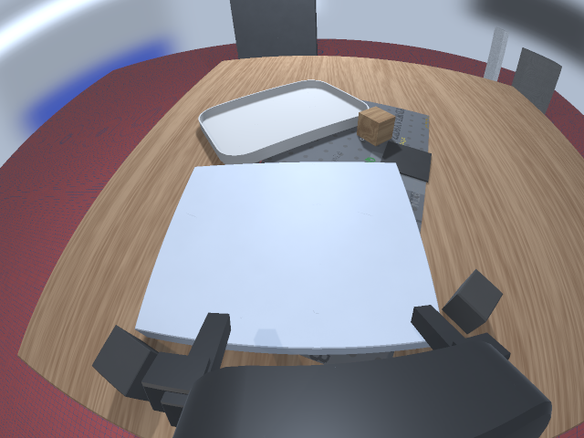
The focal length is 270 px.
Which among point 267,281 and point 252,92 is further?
point 252,92

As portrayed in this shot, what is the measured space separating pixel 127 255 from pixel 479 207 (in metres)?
0.40

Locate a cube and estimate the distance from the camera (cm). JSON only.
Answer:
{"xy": [473, 302], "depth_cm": 16.2}

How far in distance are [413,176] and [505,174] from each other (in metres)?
0.17

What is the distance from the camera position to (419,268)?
196 millimetres

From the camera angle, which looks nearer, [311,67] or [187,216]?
[187,216]

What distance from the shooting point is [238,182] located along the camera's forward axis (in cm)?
27.5

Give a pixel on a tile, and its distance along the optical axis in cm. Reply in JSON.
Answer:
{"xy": [408, 161], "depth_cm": 31.7}

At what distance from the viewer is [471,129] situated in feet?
1.24

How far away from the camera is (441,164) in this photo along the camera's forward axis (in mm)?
315

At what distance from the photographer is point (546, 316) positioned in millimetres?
167

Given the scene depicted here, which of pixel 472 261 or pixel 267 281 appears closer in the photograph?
pixel 267 281

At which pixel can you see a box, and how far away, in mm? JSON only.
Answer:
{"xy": [292, 260], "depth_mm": 210}

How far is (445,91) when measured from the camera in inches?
19.14

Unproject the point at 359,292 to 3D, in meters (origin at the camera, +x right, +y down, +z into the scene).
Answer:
(0.049, 0.054, 0.188)

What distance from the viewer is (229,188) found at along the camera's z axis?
0.886ft

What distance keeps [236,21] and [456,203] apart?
1659 mm

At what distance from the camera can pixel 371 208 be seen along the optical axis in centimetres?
24.0

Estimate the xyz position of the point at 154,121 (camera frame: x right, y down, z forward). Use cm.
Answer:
(-119.1, -84.2, 200.9)

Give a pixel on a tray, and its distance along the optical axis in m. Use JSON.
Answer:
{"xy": [277, 120], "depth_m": 0.395}

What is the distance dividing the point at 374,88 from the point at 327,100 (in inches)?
5.18
